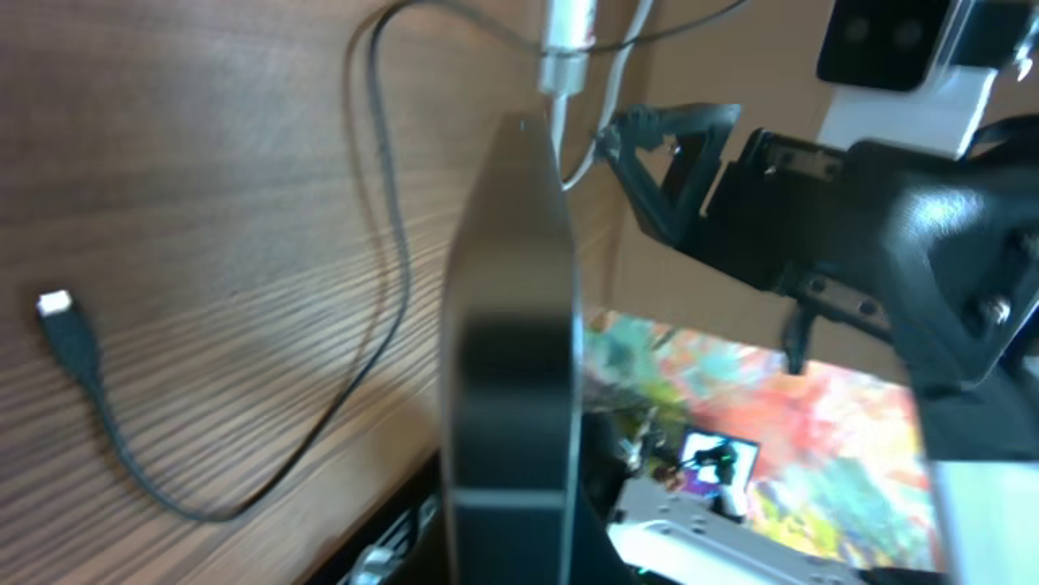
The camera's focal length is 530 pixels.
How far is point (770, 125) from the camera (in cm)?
78.2
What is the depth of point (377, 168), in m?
0.313
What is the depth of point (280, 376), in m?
0.284
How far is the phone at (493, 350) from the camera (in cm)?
5.3
